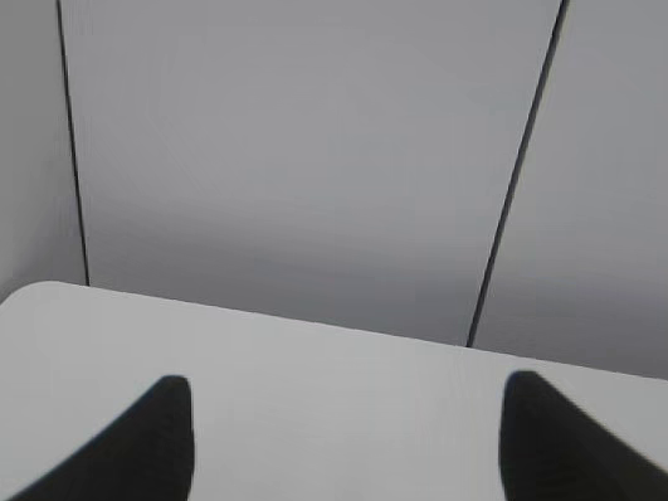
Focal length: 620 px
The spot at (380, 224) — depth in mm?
536 mm

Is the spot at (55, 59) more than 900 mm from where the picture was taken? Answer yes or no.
No

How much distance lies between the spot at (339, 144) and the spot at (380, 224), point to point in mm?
80 mm

